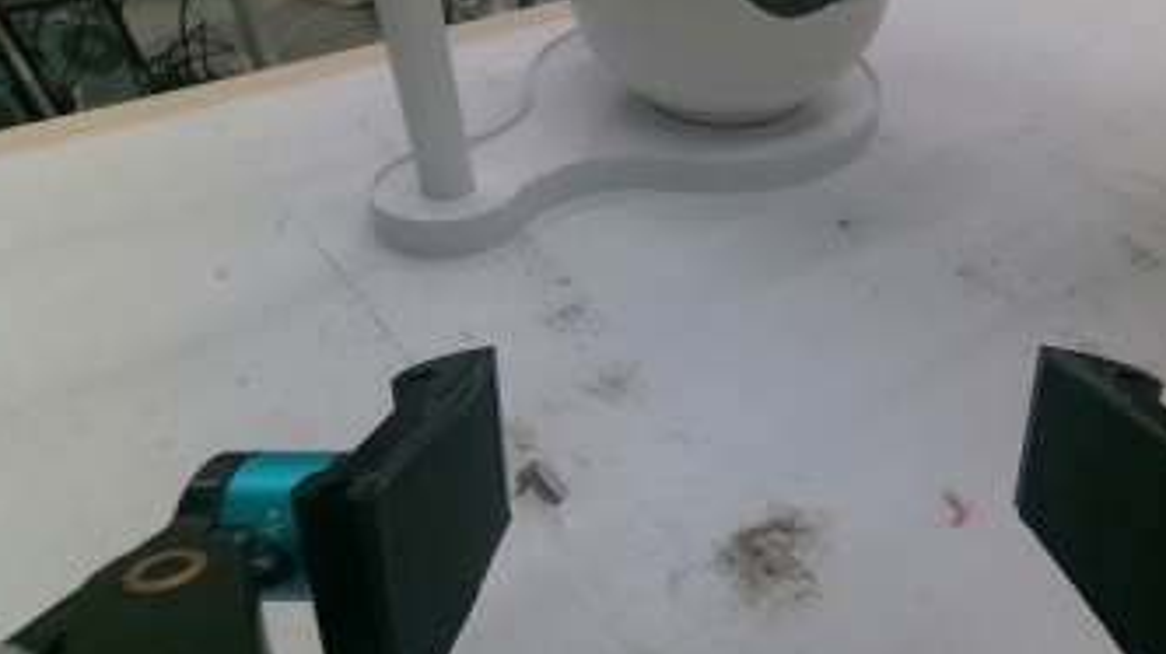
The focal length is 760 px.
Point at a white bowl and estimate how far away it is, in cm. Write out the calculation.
Location: (719, 61)
Endpoints: (590, 47), (863, 47)
Span in pixels = 863 - 590 = 273 px
Actual span ≈ 11.1 cm
Distance = focal length * actual span / span in pixels = 760 * 11.1 / 273 = 30.9 cm
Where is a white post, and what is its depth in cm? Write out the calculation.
Location: (442, 134)
Endpoints: (396, 87), (454, 73)
Span in pixels = sqrt((454 - 396)^2 + (87 - 73)^2) = 60 px
Actual span ≈ 2.0 cm
Distance = focal length * actual span / span in pixels = 760 * 2.0 / 60 = 25.3 cm
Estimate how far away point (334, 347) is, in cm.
25.0
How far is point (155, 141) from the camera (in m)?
0.34
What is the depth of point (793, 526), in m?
0.21
